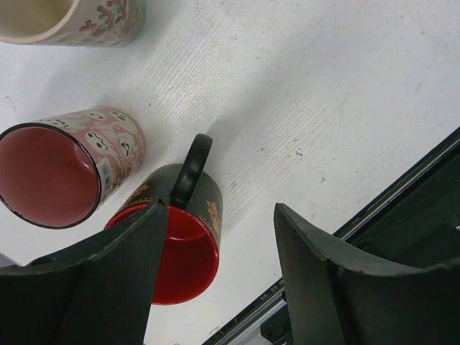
end effector to the pink mug @ x=58, y=172 axial - 97 mm
fingertip advance needed to reach the cream patterned mug @ x=78, y=17 - 95 mm
side offset from the fingertips to the cream patterned mug @ x=78, y=17 - left by 85 mm
the pink mug @ x=58, y=172 lateral offset from jaws - left by 168 mm
